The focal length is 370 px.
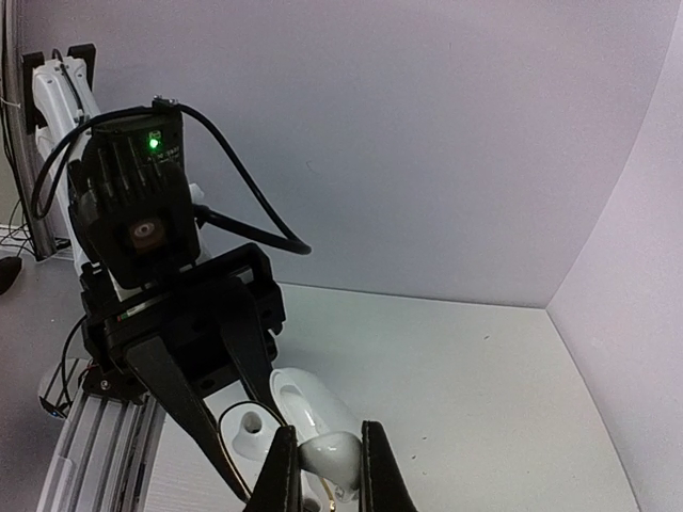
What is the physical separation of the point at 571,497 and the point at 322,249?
0.566 metres

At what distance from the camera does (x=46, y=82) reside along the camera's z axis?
0.261m

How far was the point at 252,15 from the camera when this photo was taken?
1.298ft

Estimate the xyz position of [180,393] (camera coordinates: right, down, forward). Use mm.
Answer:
(-61, 54, 131)

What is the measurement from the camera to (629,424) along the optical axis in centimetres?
44.6

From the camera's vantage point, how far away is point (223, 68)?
436 mm

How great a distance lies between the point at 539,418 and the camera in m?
0.491

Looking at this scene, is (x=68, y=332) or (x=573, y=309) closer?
(x=68, y=332)

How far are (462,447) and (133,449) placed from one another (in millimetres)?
428

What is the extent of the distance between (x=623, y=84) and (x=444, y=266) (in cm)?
47.3

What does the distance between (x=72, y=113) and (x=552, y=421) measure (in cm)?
77.2

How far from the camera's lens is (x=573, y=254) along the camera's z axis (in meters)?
0.650

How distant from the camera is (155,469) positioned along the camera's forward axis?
1.128ft

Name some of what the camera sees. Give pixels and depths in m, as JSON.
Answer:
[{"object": "white earbud", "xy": [329, 453], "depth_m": 0.085}, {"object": "case", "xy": [240, 427], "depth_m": 0.121}]

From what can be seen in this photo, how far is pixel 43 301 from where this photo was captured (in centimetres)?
48.0

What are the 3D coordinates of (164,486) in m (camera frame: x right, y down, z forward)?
(-0.192, 0.262, 0.330)

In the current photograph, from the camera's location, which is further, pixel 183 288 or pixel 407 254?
pixel 407 254

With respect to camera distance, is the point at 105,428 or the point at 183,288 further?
the point at 105,428
